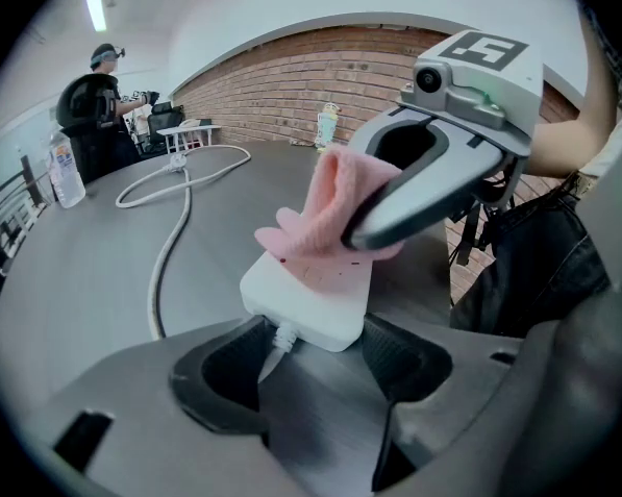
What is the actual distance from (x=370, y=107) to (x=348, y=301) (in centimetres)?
85.8

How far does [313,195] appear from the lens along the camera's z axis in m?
0.078

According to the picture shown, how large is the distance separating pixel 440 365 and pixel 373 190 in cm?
8.7

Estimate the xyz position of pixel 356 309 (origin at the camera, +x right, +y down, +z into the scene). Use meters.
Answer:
(0.030, 0.041, 0.098)

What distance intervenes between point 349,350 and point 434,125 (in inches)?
7.34

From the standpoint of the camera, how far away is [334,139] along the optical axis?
734 millimetres

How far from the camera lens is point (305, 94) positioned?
67.8 cm

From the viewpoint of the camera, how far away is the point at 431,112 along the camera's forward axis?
3.39 inches

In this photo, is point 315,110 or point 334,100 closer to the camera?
point 334,100

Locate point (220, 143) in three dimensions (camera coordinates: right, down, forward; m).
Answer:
(-1.034, -1.181, 1.427)

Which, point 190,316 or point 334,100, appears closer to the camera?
point 190,316

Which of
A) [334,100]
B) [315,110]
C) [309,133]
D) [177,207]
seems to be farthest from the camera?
[309,133]

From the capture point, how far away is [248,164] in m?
0.359

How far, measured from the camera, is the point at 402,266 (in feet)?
0.572

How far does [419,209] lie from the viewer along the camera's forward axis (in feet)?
0.245

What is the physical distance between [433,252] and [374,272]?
130 millimetres

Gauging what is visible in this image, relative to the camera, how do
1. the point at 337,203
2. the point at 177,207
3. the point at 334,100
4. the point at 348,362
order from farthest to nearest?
the point at 334,100
the point at 177,207
the point at 348,362
the point at 337,203

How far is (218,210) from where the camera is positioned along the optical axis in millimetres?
196

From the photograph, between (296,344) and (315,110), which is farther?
(315,110)

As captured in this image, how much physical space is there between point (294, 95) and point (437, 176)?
43.93 inches

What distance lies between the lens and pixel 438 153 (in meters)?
0.075

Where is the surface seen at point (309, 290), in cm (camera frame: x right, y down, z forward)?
(-0.1, 2.8, 10.4)
